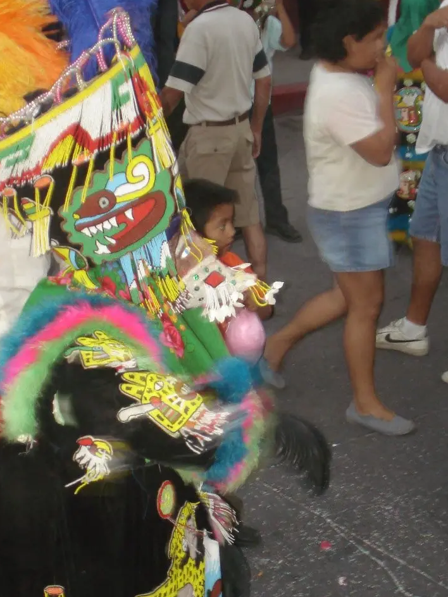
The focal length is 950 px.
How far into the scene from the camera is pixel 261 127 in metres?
5.60

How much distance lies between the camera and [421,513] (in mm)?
3563

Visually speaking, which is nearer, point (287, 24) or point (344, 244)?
point (344, 244)

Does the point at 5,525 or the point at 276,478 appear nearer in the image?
the point at 5,525

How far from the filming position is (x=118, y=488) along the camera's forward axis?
1.61 meters

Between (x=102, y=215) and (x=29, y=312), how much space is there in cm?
21

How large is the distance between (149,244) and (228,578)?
31.8 inches

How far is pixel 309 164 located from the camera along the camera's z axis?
12.8ft

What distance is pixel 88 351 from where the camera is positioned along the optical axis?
58.6 inches

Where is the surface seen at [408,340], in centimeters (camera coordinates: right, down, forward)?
(93, 21, 476)

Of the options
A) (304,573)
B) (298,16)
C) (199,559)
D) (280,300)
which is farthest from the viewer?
(298,16)

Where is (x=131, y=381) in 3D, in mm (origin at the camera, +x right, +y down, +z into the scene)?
(-141, 127, 1444)

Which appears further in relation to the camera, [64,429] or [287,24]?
[287,24]

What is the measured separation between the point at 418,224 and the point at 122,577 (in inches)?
119

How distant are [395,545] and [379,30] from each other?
1883mm

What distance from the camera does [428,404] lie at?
4321 millimetres

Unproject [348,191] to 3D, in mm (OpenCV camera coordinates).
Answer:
(485, -416, 3690)

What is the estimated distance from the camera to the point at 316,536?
3.47 metres

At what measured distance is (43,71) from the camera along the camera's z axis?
169 cm

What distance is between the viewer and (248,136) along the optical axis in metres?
4.98

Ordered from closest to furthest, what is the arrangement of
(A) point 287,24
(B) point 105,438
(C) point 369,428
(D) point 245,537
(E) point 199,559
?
(B) point 105,438, (E) point 199,559, (D) point 245,537, (C) point 369,428, (A) point 287,24

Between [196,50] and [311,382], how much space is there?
5.63 ft

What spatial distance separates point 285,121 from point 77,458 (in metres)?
8.33
